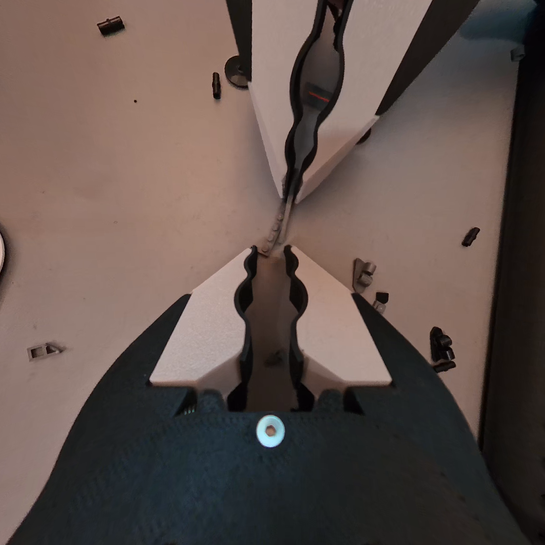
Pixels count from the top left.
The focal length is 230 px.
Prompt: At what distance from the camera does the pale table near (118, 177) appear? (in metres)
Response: 0.147 metres.

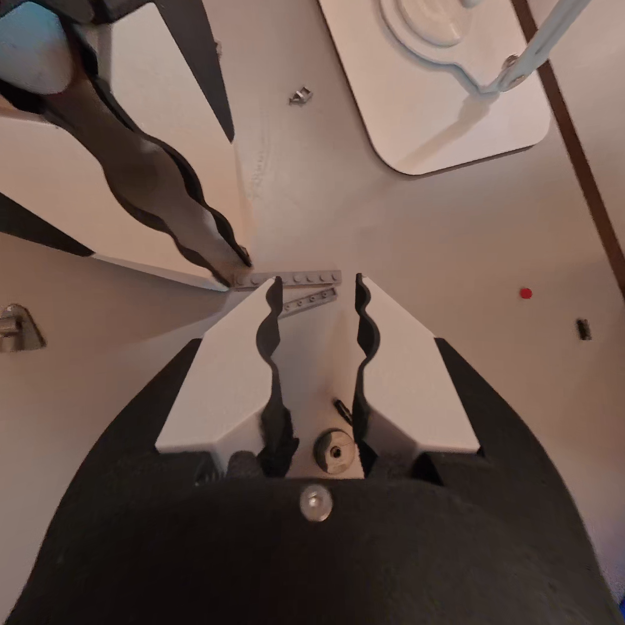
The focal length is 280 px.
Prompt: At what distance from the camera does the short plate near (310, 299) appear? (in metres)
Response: 0.170 metres.

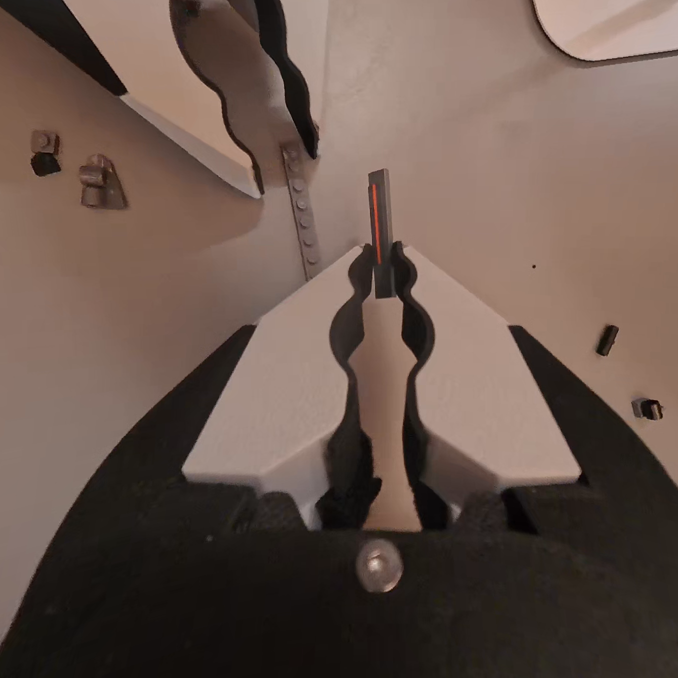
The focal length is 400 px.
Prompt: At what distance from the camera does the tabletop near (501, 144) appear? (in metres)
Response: 0.182 metres.

